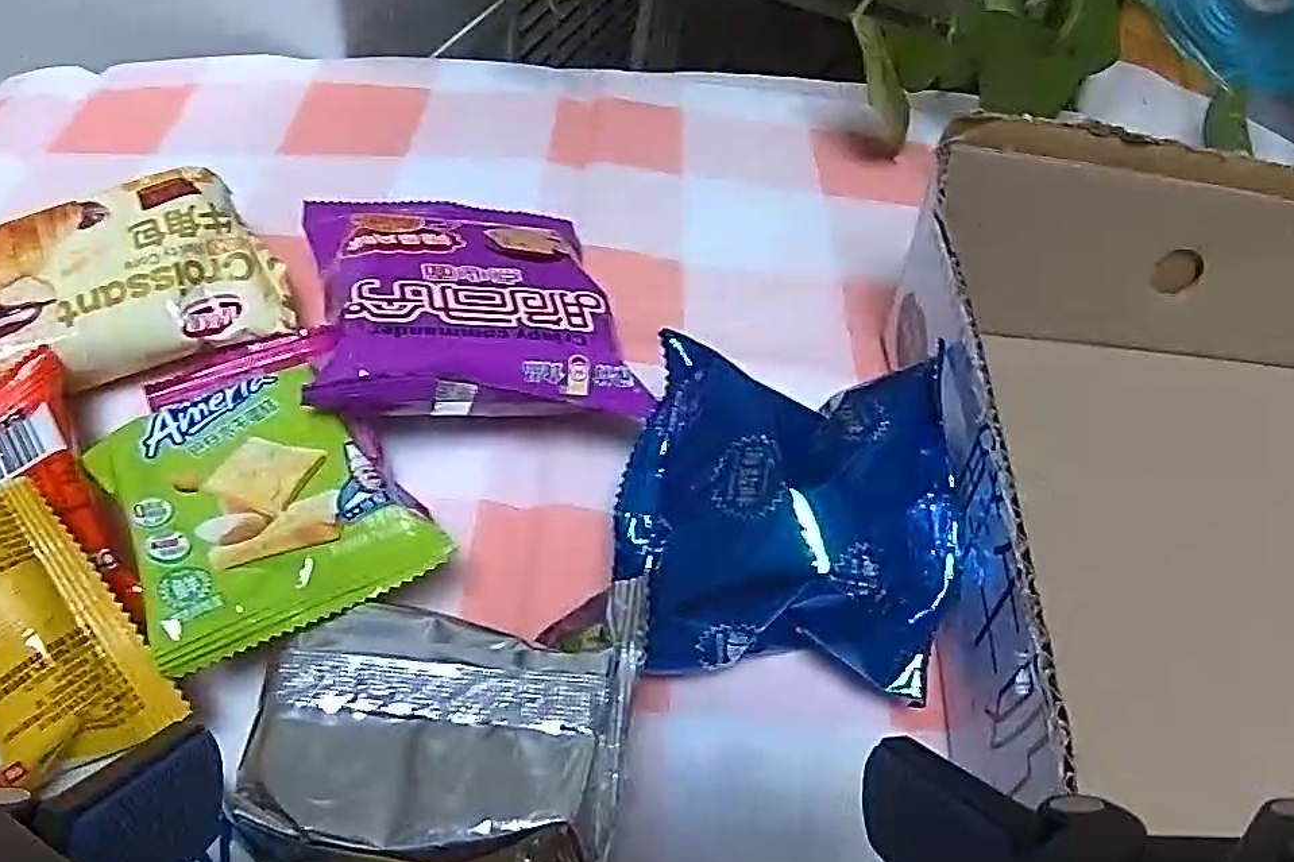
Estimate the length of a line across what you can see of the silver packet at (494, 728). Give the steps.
Physical size ≈ 7.7 cm
Edges: (265, 687), (621, 751)
Apparent size = √((621 − 265)² + (751 − 687)²) = 362 px
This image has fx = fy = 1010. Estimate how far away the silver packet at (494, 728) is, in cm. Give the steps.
Distance from the camera = focal length × physical size / apparent size = 1010 × 7.7 / 362 = 21.5 cm
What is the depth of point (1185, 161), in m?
0.235
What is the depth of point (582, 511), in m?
0.265
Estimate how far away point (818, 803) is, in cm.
22.0
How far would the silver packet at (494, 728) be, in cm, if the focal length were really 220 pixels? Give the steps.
Distance from the camera = focal length × physical size / apparent size = 220 × 7.7 / 362 = 4.7 cm
